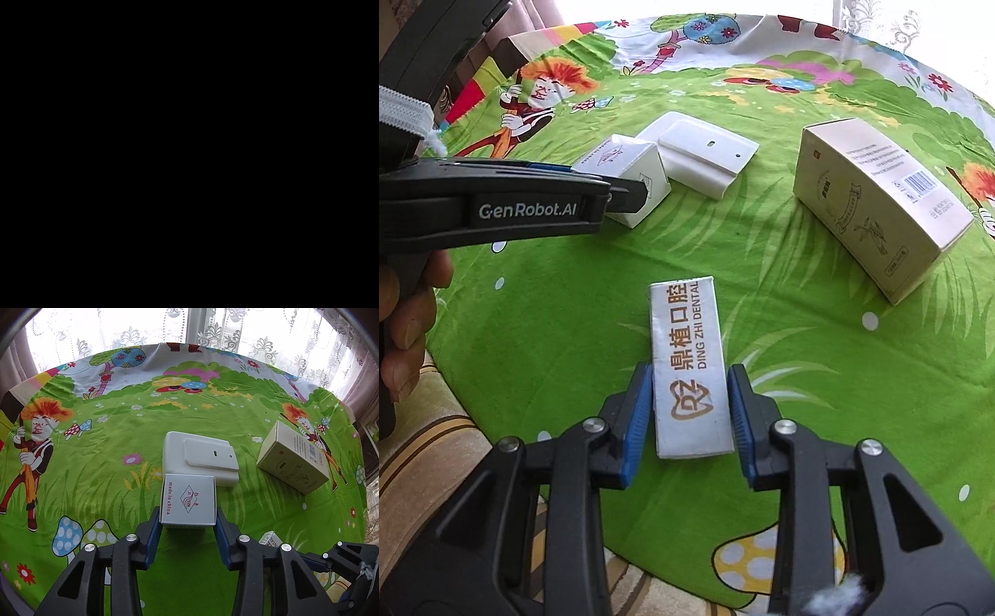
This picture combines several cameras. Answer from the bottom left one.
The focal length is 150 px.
farther of the surface at (175, 473) and the small white box at (188, 500) = The surface at (175, 473)
farther of the surface at (250, 524) and the surface at (126, 420) = The surface at (126, 420)
farther of the surface at (82, 368) and the surface at (182, 592) = The surface at (82, 368)
farther of the surface at (196, 593) and the surface at (184, 363) = The surface at (184, 363)
